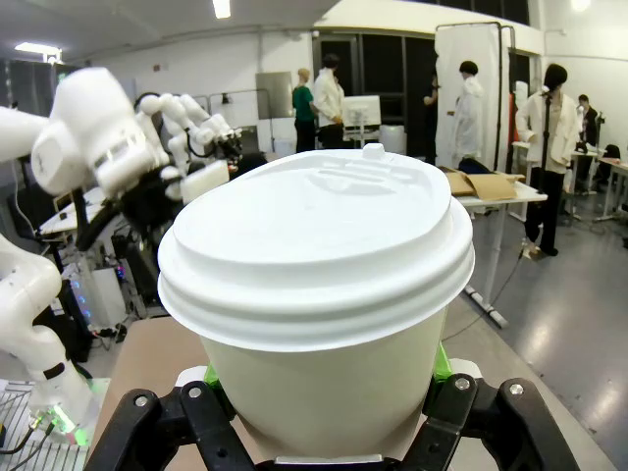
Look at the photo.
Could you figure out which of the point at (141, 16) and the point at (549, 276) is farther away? the point at (141, 16)
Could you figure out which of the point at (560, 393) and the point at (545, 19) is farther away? the point at (545, 19)
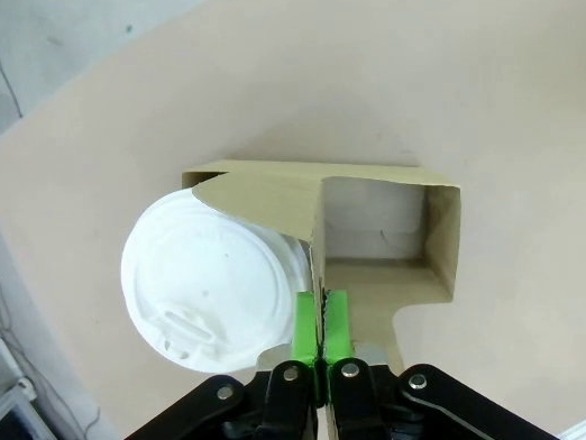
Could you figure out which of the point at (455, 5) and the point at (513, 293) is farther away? the point at (513, 293)
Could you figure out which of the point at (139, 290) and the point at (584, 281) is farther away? the point at (584, 281)
